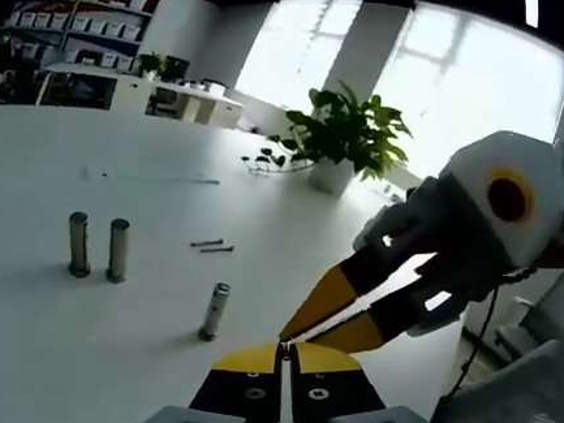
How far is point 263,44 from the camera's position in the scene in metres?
3.745

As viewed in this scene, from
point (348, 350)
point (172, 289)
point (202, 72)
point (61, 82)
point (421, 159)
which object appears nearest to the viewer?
point (348, 350)

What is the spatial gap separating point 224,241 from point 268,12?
182.65 inches

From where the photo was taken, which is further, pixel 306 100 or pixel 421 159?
pixel 306 100

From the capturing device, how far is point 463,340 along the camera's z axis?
171.4 cm

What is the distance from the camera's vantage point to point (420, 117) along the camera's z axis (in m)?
2.212

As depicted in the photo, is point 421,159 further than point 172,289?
Yes

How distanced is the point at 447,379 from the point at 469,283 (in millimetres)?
269

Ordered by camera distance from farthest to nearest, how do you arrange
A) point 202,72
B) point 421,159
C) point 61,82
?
point 202,72
point 61,82
point 421,159

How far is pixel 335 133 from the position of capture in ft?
2.656

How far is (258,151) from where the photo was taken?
104.5 centimetres

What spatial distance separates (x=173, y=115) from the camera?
3581 mm

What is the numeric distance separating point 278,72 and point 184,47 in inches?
89.15

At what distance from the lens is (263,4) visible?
12.295ft

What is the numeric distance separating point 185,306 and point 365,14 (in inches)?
134.47

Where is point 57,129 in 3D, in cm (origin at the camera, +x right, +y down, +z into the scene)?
(-57.1, -21.8, 51.2)

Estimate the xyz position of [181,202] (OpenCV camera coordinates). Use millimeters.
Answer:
(-171, -17, 451)

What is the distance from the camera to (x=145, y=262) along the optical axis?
0.288 m

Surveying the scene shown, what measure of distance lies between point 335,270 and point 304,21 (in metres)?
4.130

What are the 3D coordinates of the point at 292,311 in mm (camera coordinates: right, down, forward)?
(13, 119, 315)

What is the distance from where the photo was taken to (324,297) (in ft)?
0.433

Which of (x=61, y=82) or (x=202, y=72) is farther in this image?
(x=202, y=72)

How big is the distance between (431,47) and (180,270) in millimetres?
2895
